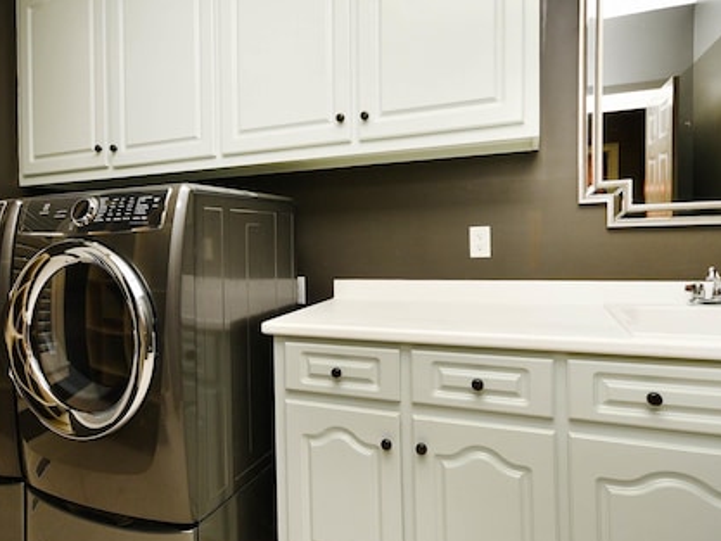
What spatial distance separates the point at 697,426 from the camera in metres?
1.12

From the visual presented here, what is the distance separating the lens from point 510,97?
1.41 meters

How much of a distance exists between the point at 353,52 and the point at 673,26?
1033 mm

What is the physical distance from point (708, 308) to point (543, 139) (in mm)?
722

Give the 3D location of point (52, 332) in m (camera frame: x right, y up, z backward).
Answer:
(-0.93, -0.18, -1.37)

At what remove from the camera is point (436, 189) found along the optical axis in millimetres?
1823

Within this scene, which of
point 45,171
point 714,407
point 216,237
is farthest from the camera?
point 45,171

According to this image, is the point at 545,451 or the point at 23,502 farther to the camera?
the point at 23,502

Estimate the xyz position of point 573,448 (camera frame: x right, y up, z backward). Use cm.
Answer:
(50, -42, -121)

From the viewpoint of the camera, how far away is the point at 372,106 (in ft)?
5.03

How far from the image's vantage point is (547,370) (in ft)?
3.96

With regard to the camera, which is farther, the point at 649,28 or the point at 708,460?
the point at 649,28

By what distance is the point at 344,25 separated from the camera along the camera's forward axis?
1.52 m

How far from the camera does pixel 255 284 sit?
158 cm

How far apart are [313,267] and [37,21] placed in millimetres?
1644

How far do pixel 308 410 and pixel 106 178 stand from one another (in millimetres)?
1322

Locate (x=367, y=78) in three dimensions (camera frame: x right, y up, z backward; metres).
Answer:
(0.02, 0.63, -1.53)

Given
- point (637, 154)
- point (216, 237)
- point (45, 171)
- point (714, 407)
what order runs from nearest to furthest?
1. point (714, 407)
2. point (216, 237)
3. point (637, 154)
4. point (45, 171)

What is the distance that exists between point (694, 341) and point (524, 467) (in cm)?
49

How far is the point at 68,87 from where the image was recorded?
1.90 meters

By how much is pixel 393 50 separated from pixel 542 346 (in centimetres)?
100

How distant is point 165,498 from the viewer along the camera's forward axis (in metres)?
1.28
